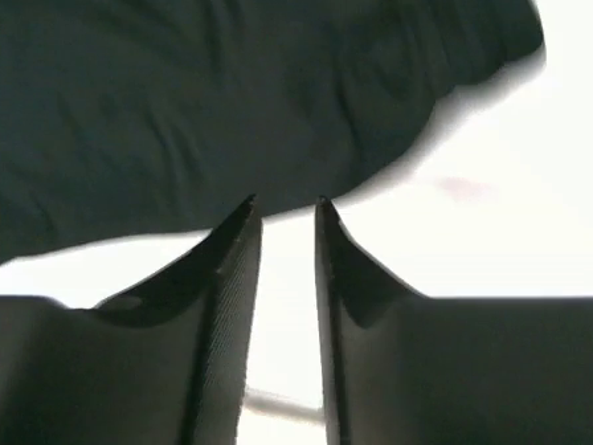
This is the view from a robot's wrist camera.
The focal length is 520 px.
Straight-line range from the fingertips to the shorts at pixel (151,21): 0.15 m.
